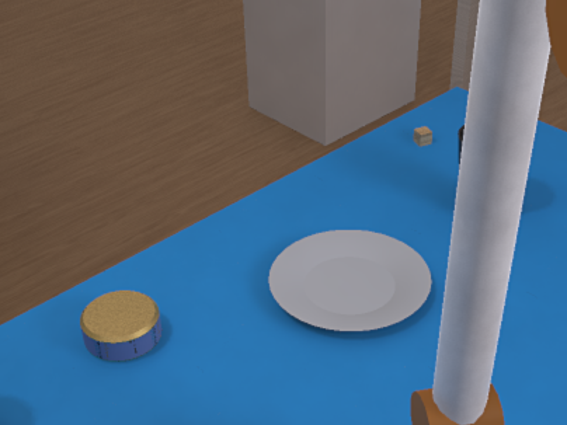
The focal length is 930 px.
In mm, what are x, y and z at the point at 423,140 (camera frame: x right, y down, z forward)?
(197, -100, 1328)

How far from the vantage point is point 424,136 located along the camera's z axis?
4.348 feet

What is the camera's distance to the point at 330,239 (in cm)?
113.6

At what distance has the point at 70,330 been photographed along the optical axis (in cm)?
103.1

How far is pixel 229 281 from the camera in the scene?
3.592ft

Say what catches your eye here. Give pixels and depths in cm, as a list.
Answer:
- can (121, 326): 98.2 cm
- plate (350, 279): 108.4 cm

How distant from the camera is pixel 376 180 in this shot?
1264mm

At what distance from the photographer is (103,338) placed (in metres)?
0.969

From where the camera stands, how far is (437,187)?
1246 millimetres

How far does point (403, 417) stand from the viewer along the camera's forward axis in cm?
91.1
